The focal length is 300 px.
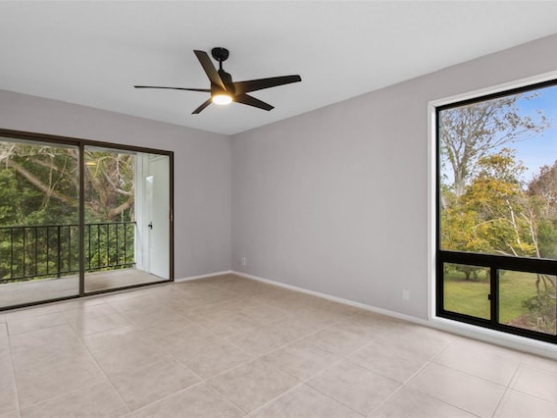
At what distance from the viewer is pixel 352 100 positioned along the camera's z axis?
12.9ft

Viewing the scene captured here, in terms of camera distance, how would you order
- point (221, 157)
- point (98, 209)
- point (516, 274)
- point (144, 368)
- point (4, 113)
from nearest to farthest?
1. point (144, 368)
2. point (516, 274)
3. point (4, 113)
4. point (98, 209)
5. point (221, 157)

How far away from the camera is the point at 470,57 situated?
2951mm

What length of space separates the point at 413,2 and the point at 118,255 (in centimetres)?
571

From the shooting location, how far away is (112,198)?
500 centimetres

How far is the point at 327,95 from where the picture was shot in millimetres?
3888

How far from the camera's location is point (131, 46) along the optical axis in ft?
8.74

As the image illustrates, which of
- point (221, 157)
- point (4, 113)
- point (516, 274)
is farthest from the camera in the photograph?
point (221, 157)

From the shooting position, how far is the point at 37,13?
2.18 m

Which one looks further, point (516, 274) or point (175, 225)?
point (175, 225)

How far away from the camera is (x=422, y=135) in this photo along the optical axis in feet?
10.9

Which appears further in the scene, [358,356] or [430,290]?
[430,290]

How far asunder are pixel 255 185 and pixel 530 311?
3973mm

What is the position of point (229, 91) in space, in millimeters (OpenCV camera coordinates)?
(-439, -1056, 2714)

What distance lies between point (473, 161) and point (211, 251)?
4.25m

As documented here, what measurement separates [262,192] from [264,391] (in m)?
3.56

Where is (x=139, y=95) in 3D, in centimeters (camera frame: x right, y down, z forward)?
(-177, -144, 380)

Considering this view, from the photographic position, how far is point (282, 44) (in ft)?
8.80

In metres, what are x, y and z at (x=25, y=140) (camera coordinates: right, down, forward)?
(-3.29, -0.89, 3.83)

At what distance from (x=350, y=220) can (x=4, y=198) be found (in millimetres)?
4596

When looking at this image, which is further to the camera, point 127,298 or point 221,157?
point 221,157

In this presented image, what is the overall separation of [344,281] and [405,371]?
1.70m

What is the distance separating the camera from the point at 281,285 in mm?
4895
